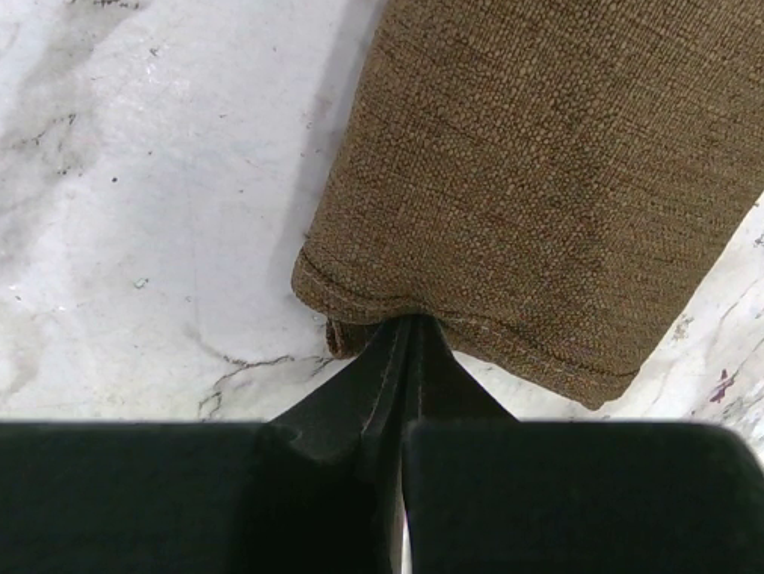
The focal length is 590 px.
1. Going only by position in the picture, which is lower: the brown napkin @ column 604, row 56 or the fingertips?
The fingertips
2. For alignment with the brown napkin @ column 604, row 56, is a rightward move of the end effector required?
Yes
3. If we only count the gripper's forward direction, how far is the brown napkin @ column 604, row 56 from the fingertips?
Roughly 10 mm
